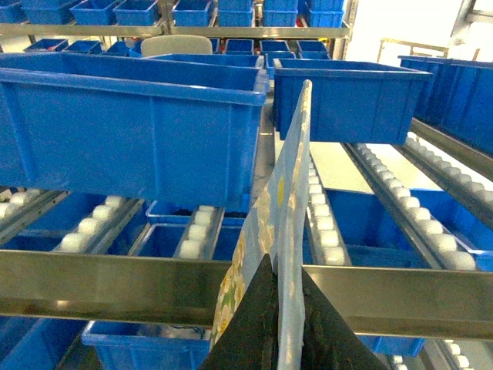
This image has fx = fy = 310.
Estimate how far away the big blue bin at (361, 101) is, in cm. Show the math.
True span ≈ 33.3 cm
Edge pixels: (274, 98), (415, 104)
Apparent span = √((415 − 274)² + (104 − 98)²) = 141 px
Distance from the camera = focal length × true span ÷ apparent span = 310 × 33.3 ÷ 141 = 73.2 cm
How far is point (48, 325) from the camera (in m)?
0.71
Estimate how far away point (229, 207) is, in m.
0.46
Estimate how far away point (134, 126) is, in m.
0.41
